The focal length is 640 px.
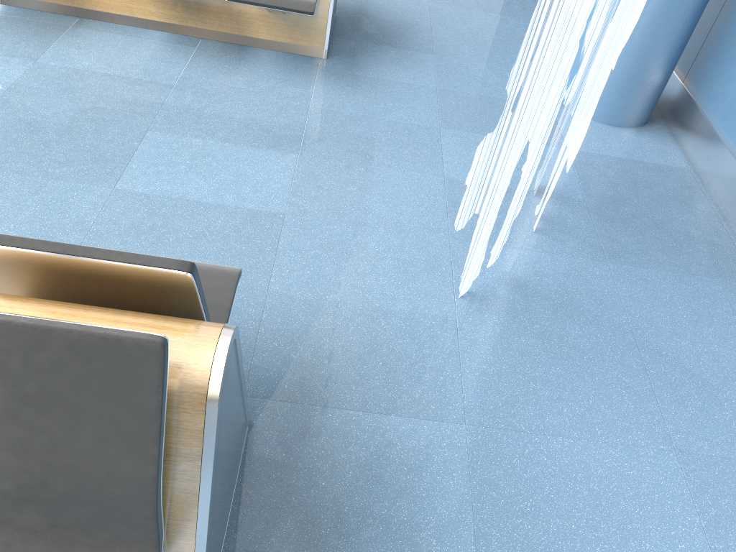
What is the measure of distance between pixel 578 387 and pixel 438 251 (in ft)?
2.70

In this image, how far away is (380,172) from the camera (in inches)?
124

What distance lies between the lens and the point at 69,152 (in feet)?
9.44

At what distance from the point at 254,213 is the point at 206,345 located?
5.34ft

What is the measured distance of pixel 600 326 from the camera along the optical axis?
2584 mm

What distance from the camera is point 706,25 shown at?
12.6 feet

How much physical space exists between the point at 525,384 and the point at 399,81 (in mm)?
2301

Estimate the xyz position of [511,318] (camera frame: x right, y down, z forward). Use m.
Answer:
(0.57, 0.17, 2.54)

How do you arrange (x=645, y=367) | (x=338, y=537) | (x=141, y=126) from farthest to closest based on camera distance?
1. (x=141, y=126)
2. (x=645, y=367)
3. (x=338, y=537)

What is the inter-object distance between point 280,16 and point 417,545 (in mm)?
3215

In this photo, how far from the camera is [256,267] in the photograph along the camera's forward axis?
2.52 meters

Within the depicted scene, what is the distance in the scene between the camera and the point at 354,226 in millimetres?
2805

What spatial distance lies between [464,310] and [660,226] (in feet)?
4.37

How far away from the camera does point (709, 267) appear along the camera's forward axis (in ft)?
9.86

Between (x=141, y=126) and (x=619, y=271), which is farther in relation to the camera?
(x=141, y=126)

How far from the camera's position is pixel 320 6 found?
387 cm

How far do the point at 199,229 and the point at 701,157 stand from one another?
112 inches

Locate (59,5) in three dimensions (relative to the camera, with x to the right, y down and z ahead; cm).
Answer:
(-186, -163, 385)

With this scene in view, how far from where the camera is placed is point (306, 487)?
1872 millimetres

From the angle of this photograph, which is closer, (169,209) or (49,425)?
(49,425)

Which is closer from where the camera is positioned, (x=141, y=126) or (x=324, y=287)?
(x=324, y=287)

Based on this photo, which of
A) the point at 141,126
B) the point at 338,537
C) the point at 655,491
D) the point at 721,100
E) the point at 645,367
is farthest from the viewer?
the point at 721,100

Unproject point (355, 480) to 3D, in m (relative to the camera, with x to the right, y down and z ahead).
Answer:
(-0.04, 0.61, 1.91)
